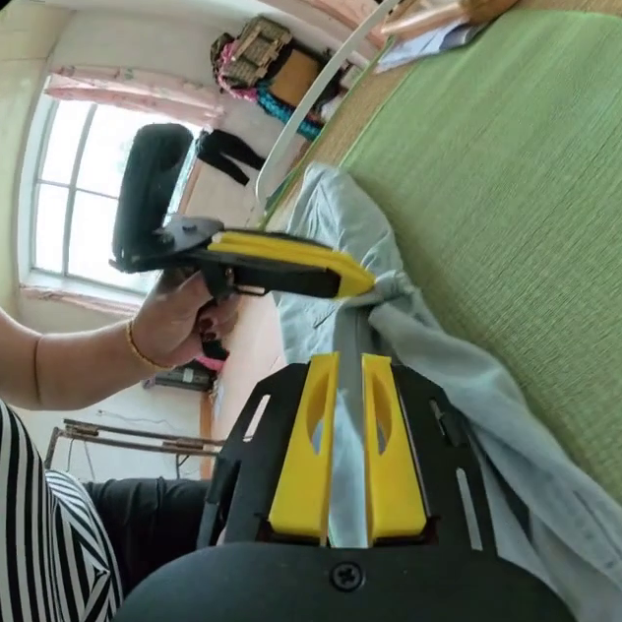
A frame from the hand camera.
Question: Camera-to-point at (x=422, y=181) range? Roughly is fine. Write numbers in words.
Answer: Thirty centimetres

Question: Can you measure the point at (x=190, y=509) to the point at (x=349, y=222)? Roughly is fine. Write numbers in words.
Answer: Forty-six centimetres

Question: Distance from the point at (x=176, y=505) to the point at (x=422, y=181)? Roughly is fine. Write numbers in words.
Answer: Fifty-five centimetres

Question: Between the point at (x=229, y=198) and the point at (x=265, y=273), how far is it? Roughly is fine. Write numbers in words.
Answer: Two hundred ninety-one centimetres

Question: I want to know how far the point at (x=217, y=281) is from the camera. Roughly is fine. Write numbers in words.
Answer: Seventeen centimetres

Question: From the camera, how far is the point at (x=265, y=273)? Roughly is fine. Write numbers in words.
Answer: Seventeen centimetres

